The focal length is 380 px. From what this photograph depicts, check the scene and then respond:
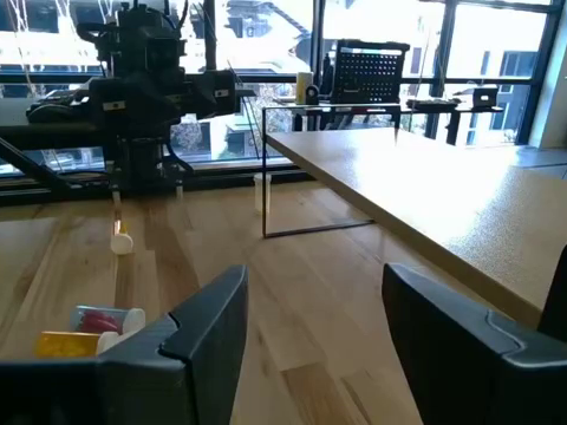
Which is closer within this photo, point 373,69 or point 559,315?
point 559,315

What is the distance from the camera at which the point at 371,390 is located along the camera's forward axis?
0.30 m

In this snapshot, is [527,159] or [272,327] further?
[527,159]

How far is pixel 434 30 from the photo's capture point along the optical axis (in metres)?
3.65

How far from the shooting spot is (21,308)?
0.38 meters

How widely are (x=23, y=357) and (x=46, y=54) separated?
323.2 centimetres

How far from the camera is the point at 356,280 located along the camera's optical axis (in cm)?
44.8

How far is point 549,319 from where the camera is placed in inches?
5.82

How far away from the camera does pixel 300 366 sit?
1.048 ft

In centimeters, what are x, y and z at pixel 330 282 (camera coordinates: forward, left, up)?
(44.0, -5.4, -8.1)

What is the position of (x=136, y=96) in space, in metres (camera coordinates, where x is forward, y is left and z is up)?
(0.479, 0.184, 0.146)

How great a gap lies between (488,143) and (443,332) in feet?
16.71

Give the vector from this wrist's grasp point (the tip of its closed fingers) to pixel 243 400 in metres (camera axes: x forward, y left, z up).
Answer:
(0.176, 0.041, -0.122)

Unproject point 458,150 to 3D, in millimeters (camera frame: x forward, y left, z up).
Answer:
(433, -200, 71)

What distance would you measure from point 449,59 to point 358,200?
14.115 ft

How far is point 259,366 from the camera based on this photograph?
318mm

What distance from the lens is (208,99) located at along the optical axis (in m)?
0.51

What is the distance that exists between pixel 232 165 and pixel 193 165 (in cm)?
8.0

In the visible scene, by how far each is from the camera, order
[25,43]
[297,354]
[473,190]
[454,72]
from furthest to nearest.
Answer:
[454,72] → [25,43] → [297,354] → [473,190]

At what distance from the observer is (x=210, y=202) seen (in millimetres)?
663

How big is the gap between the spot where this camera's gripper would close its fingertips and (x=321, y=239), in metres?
0.44

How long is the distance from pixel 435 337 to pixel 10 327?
402 millimetres

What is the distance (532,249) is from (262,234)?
380 millimetres

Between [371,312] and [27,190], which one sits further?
[27,190]

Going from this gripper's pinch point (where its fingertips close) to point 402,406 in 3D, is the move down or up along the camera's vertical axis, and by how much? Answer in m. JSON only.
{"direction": "down", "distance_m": 0.128}

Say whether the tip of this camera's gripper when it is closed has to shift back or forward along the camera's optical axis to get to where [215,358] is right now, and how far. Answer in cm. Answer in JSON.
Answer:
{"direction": "back", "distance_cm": 4.0}

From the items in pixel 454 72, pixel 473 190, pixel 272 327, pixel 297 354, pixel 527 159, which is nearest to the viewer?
pixel 473 190
